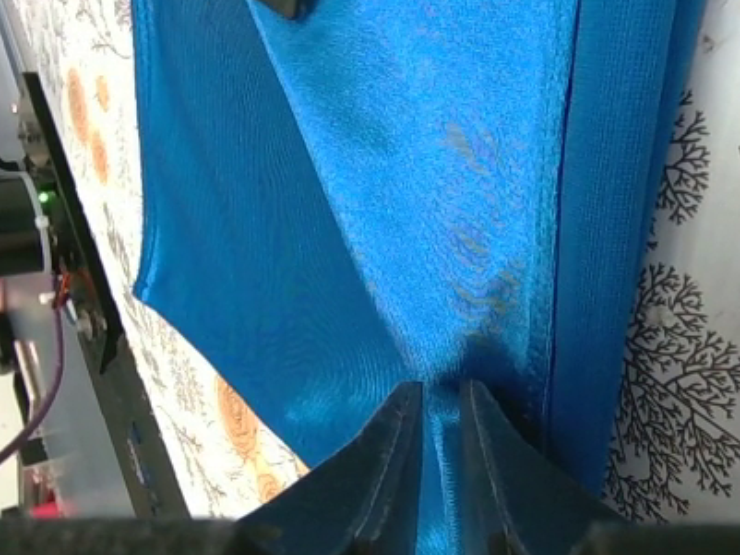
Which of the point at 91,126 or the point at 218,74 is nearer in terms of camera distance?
the point at 218,74

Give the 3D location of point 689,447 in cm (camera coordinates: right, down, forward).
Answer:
(5.0, 2.7, 10.9)

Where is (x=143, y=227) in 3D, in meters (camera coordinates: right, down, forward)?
(-0.095, -0.021, 0.317)

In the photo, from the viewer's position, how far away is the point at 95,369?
507 millimetres

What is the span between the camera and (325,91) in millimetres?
174

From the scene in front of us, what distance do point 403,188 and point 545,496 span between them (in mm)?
88

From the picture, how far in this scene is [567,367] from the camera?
120mm

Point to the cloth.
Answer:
(373,131)

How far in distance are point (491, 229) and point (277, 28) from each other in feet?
0.267

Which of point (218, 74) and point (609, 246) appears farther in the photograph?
point (218, 74)

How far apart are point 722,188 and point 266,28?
0.410 feet

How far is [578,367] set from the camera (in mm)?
119

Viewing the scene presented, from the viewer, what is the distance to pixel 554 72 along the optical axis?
113mm

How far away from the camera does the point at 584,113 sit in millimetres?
108

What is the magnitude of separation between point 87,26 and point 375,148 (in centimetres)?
25.7

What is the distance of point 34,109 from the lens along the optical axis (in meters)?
0.486

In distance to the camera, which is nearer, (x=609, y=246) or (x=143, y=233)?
(x=609, y=246)

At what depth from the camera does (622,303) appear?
11.1 cm
